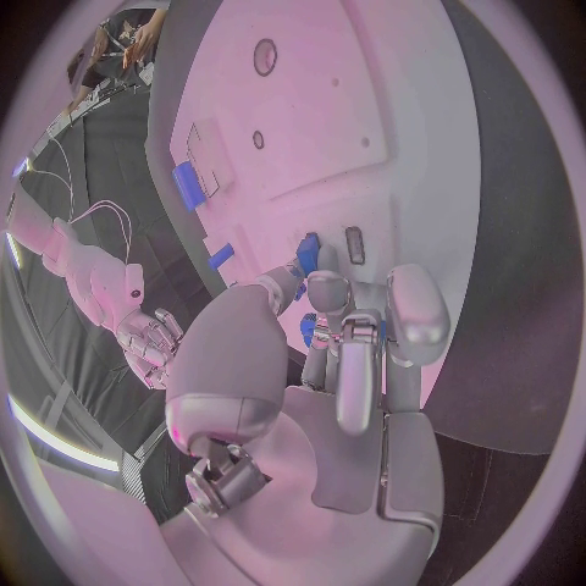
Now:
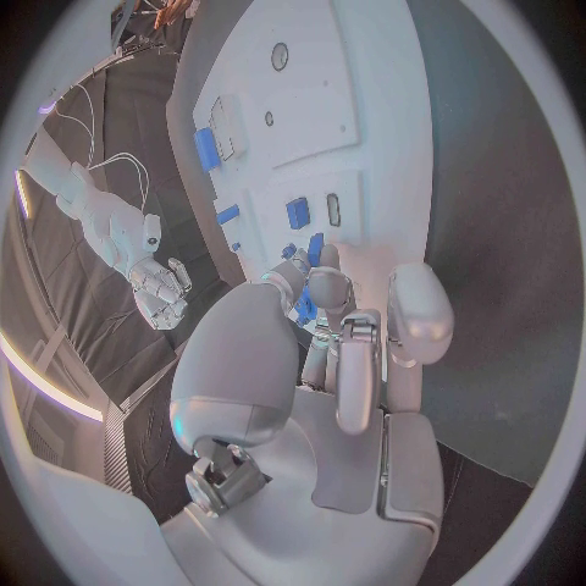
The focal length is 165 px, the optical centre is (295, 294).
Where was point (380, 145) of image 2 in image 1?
[415, 161]
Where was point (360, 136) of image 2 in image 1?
[388, 150]
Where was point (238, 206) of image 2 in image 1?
[232, 246]
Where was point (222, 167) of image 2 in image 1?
[209, 203]
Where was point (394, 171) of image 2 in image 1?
[434, 193]
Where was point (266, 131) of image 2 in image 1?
[257, 155]
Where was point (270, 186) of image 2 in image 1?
[268, 220]
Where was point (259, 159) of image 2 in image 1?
[251, 190]
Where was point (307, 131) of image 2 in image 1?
[313, 149]
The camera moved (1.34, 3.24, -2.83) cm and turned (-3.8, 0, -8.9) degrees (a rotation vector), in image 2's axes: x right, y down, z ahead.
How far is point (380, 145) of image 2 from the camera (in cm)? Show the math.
Match in image 1: (415, 161)
Lens distortion: too large to triangulate
Depth ≈ 8.9 cm
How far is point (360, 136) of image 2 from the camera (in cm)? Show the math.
Match in image 1: (388, 150)
Lens distortion: too large to triangulate
Depth ≈ 9.3 cm
